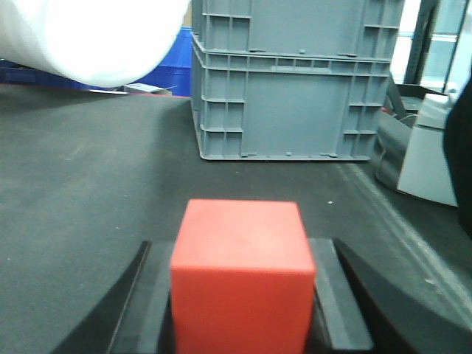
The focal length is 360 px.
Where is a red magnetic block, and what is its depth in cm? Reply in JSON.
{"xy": [243, 265], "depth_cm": 8.1}
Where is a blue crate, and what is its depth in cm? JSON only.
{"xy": [171, 74], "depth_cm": 157.9}
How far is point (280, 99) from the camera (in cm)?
76.4
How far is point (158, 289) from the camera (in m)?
0.085
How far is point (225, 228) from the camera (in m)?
0.094
